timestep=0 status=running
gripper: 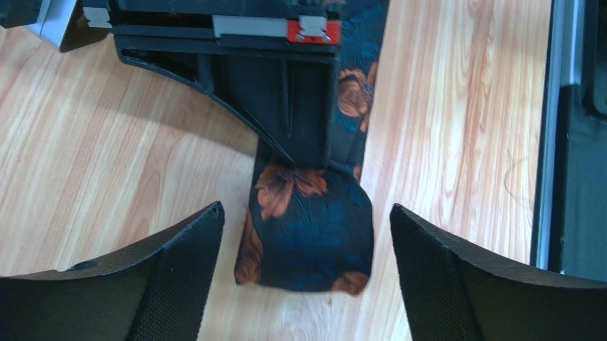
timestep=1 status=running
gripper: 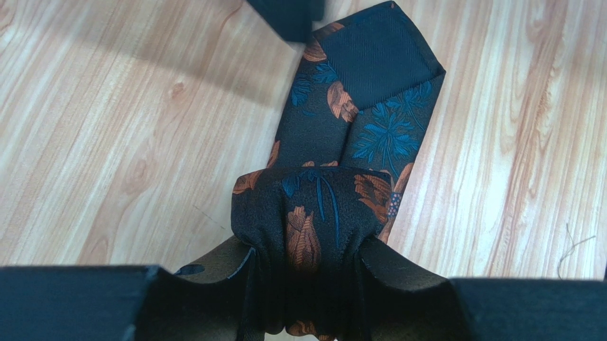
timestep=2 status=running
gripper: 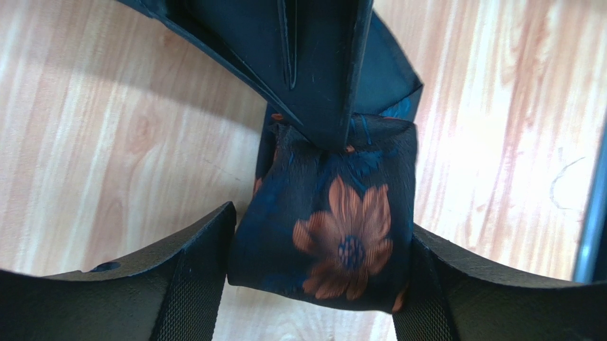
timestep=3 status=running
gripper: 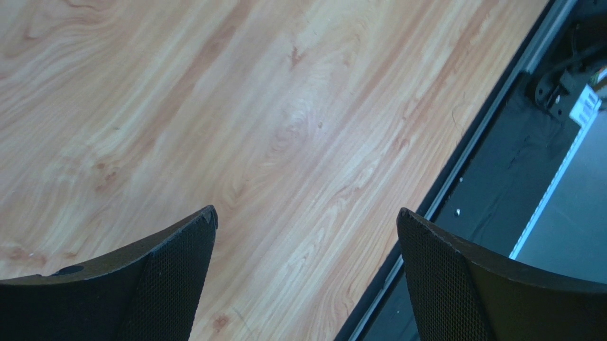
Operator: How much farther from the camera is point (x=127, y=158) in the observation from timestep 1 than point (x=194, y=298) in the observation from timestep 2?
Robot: 5.8 cm
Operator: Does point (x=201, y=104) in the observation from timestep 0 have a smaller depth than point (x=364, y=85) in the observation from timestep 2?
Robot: no
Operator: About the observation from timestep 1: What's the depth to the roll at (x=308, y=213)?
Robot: 10.1 cm
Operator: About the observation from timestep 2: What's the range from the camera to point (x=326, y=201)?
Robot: 10.4 cm
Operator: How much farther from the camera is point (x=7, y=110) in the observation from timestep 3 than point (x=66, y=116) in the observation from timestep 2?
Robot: 9.5 cm
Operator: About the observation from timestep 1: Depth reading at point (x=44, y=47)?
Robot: 15.9 cm
